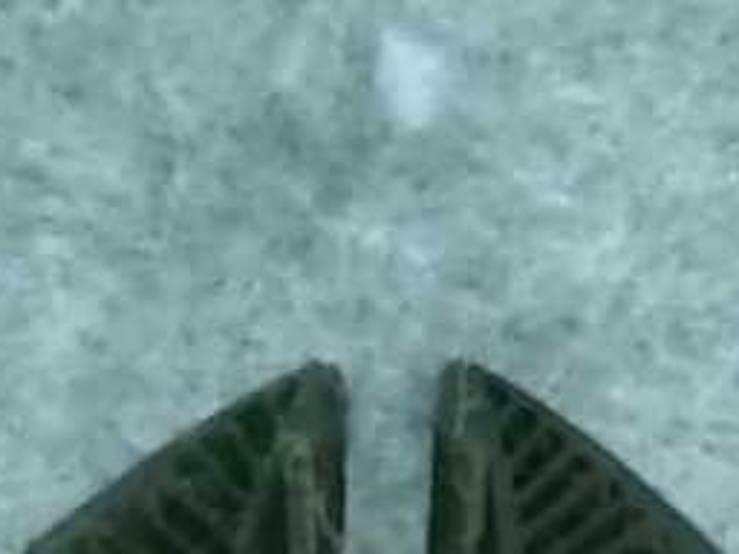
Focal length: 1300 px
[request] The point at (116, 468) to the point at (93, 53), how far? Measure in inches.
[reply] ~1.5 inches
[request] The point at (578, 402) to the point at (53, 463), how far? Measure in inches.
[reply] ~1.9 inches
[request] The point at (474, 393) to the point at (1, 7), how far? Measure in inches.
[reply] ~2.1 inches
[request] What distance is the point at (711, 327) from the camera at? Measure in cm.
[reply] ~11.6 centimeters
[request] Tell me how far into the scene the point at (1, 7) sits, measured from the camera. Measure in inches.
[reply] ~4.4 inches
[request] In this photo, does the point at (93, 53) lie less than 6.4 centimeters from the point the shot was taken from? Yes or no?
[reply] No
